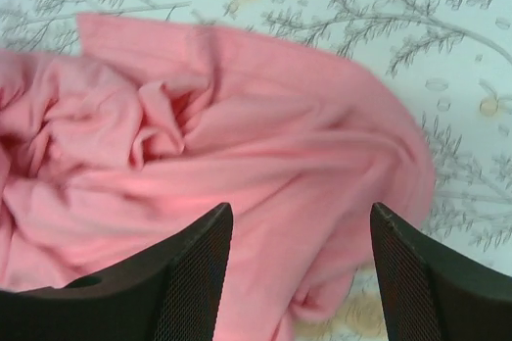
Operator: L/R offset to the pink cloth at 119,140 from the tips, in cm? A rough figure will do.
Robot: left 11
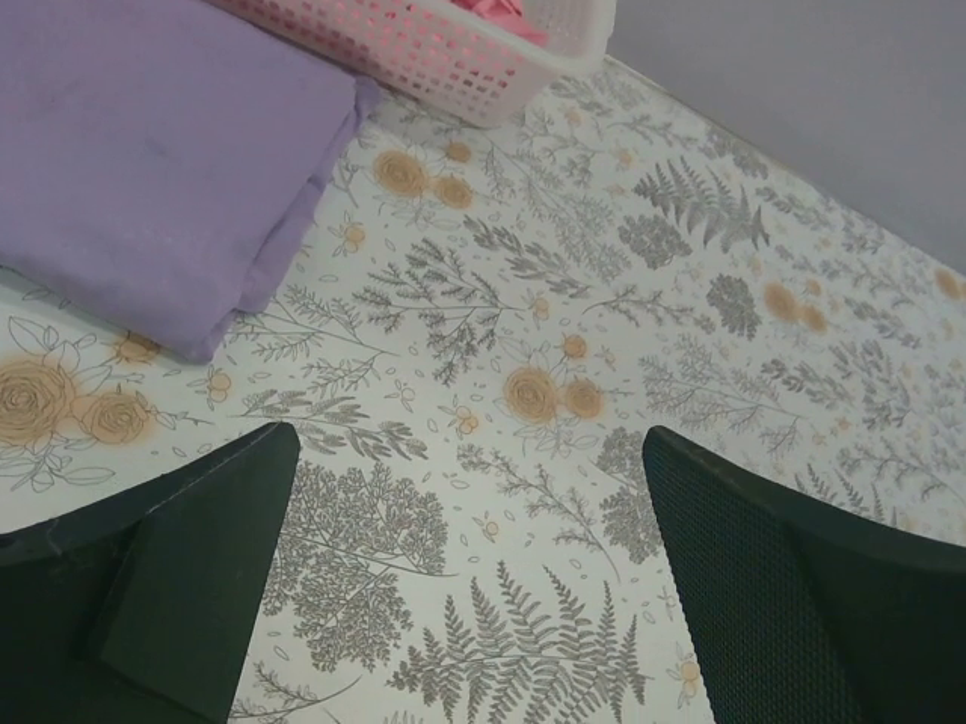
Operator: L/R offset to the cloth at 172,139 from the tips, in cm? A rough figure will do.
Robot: left 17
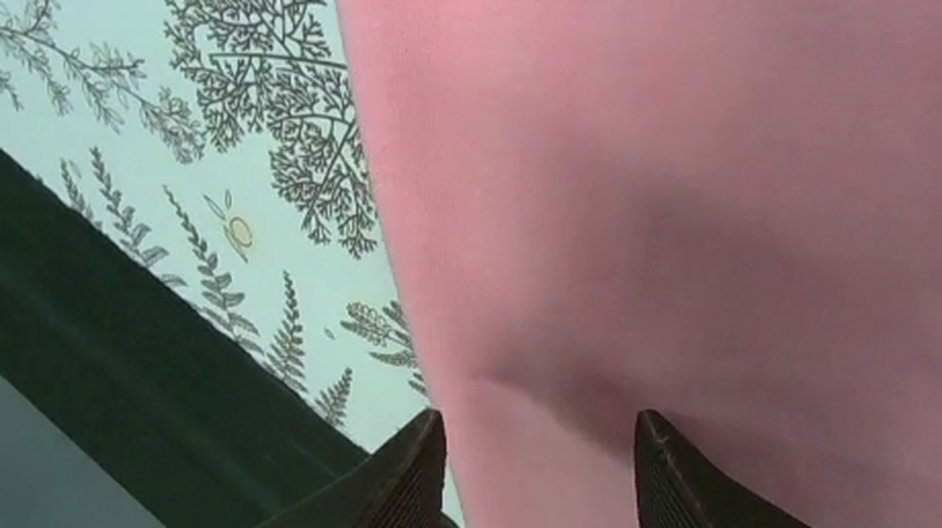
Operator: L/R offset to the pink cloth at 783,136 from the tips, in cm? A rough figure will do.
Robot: right 4
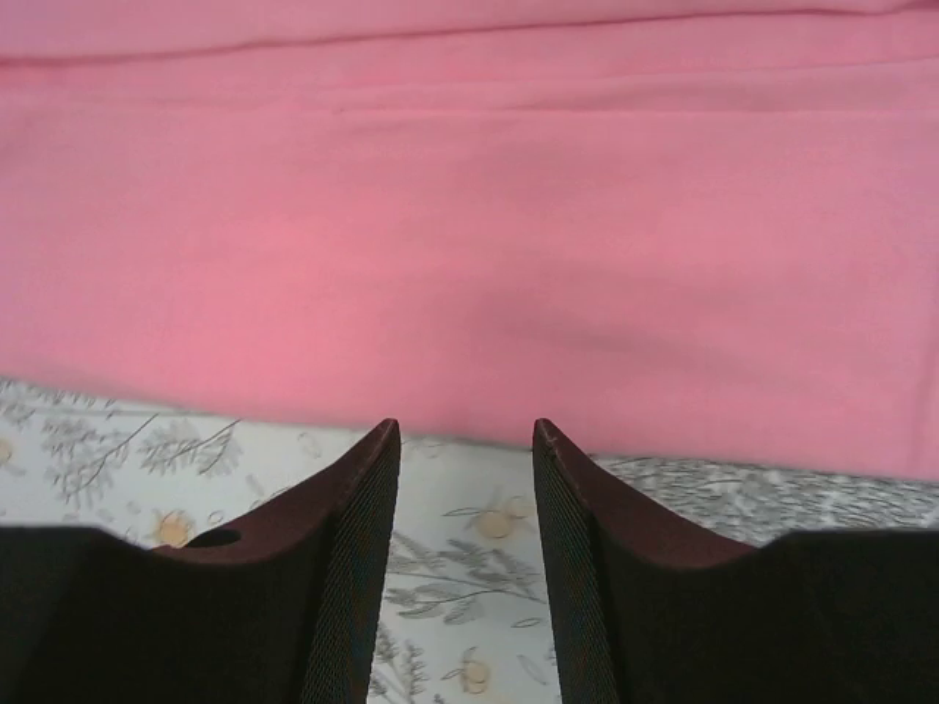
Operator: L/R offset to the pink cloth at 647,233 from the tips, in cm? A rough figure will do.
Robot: right 6
